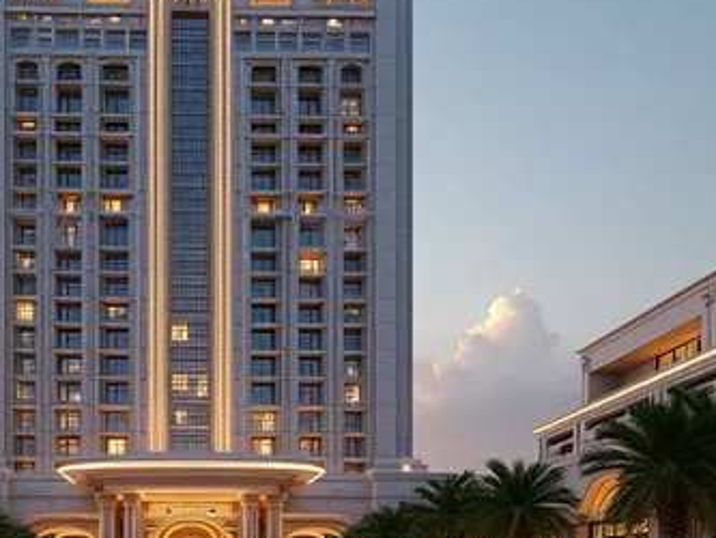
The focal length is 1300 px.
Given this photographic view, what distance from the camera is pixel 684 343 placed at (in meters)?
52.9

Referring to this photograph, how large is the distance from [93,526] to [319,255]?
2106 centimetres

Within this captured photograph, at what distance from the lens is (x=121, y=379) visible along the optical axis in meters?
75.6

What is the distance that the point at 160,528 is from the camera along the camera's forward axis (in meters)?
76.1

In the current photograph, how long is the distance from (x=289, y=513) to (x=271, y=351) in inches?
390

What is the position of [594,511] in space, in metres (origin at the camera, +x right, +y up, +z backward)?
(8.79, -9.09, -50.05)

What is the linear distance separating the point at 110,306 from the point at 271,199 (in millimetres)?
11768

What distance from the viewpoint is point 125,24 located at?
79146 millimetres

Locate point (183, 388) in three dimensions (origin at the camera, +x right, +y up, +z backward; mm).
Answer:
(-10346, -7099, -76574)

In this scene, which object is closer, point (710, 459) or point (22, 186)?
point (710, 459)

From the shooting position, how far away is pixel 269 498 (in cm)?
6543

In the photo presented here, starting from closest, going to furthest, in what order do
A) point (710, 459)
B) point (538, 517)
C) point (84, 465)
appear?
point (710, 459)
point (538, 517)
point (84, 465)

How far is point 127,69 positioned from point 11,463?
24880 millimetres

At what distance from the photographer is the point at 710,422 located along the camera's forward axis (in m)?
27.4

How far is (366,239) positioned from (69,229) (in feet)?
59.0

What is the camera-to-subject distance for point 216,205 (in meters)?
77.7

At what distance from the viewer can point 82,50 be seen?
78450 millimetres

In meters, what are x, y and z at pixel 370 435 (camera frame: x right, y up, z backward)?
(0.72, -9.82, -77.00)

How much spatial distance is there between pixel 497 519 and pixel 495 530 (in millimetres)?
663

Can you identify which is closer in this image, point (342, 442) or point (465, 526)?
point (465, 526)

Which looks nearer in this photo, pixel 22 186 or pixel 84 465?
pixel 84 465

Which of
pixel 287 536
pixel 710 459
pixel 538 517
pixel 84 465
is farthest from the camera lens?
pixel 287 536

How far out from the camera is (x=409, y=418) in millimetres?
77892
